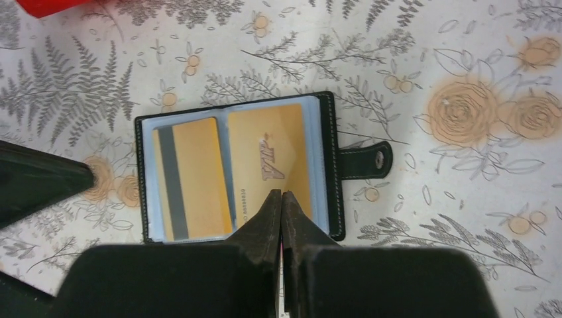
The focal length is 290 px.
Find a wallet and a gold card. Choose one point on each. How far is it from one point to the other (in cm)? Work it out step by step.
Wallet: pixel (225, 152), depth ≈ 20.7 cm
Gold card: pixel (266, 129), depth ≈ 20.0 cm
Offset in the image plane ≈ 3.4 cm
Depth offset = 20.7 − 20.0 = 0.7 cm
Straight-line distance = √(offset in the image plane² + depth offset²) = √(3.4² + 0.7²) = 3.5 cm
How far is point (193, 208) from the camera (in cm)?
21.1
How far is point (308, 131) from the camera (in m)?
0.196
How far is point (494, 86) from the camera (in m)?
0.178
